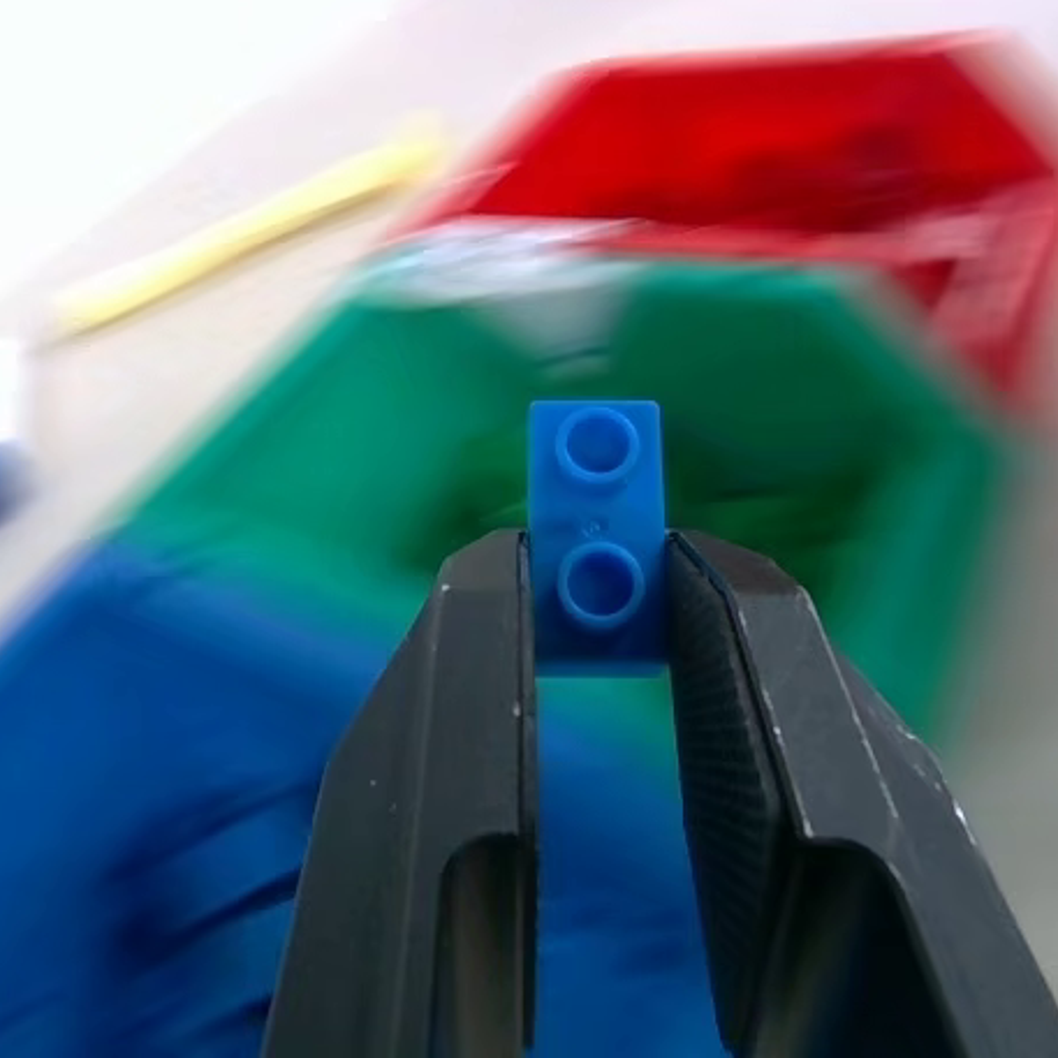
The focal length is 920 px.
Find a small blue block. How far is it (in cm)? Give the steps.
Location: (598, 531)
Edge pixels: (597, 401), (597, 672)
Size in the image = 672 − 401 = 271 px
True size ≈ 2.9 cm
Distance from the camera = focal length × true size / size in the image = 920 × 2.9 / 271 = 9.8 cm
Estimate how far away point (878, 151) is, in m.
0.306
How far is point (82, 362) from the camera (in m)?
0.507
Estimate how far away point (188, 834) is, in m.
0.219
